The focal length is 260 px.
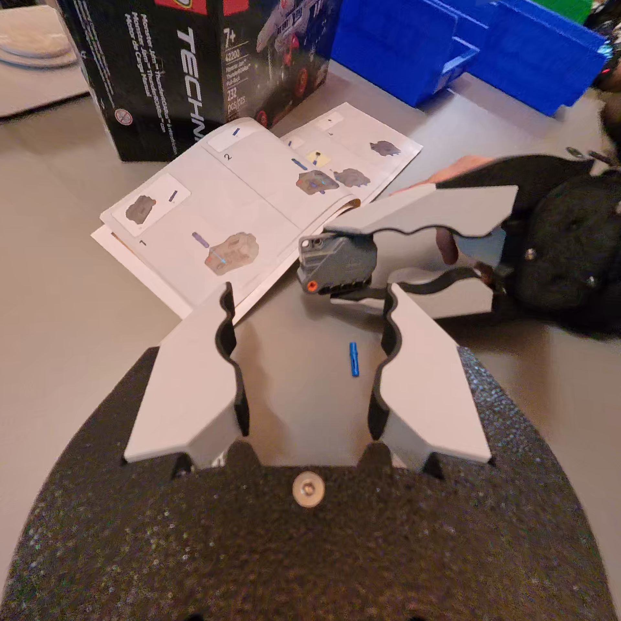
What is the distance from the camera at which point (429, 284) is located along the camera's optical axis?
0.176 m

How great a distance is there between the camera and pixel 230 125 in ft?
0.732

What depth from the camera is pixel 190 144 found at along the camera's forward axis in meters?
0.232

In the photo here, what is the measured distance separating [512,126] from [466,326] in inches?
18.88

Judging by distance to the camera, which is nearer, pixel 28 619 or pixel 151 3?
pixel 28 619

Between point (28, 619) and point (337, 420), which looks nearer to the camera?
point (28, 619)

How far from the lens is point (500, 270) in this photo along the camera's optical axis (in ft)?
0.527

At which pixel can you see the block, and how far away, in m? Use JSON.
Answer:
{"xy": [337, 265], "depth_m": 0.161}

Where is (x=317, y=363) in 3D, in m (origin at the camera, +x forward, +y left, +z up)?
(0.182, -0.005, -0.037)

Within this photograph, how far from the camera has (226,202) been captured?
0.201 metres

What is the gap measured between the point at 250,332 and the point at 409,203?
12.8cm

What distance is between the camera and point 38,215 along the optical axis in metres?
0.189

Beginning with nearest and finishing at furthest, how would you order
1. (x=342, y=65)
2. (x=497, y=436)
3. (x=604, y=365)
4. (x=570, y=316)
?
(x=497, y=436), (x=570, y=316), (x=604, y=365), (x=342, y=65)

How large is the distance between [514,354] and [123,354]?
29.6cm

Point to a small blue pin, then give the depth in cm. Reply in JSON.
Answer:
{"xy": [354, 359], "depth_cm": 18.5}

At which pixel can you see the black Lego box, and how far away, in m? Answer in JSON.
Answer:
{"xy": [188, 67], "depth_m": 0.187}

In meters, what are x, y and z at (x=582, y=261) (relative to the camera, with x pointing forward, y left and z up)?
(0.144, -0.151, 0.027)

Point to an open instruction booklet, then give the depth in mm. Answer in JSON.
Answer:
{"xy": [235, 201], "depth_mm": 202}

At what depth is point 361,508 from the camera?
0.047 m

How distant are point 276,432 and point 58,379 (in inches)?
4.95

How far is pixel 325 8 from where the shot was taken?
11.27 inches
